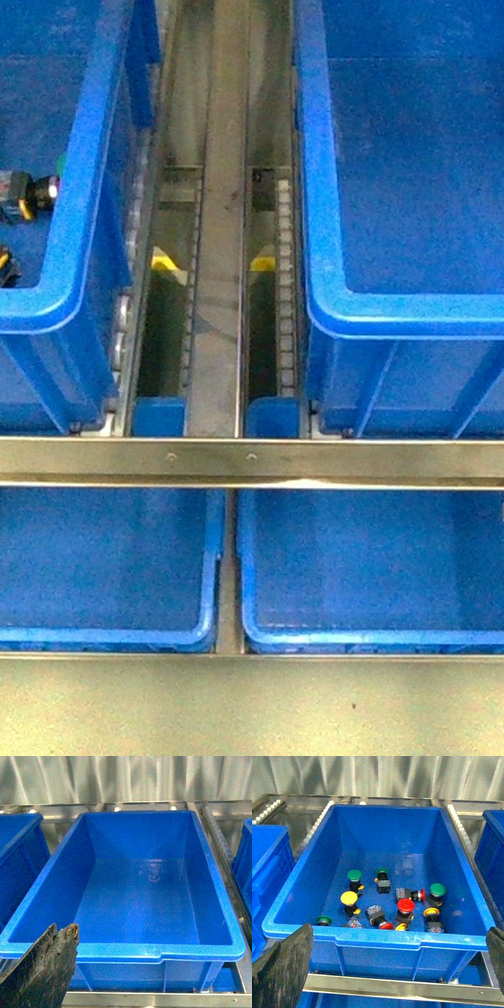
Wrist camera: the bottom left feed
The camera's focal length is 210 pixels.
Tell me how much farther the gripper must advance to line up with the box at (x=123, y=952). 0.120 m
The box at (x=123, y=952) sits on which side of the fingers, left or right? left
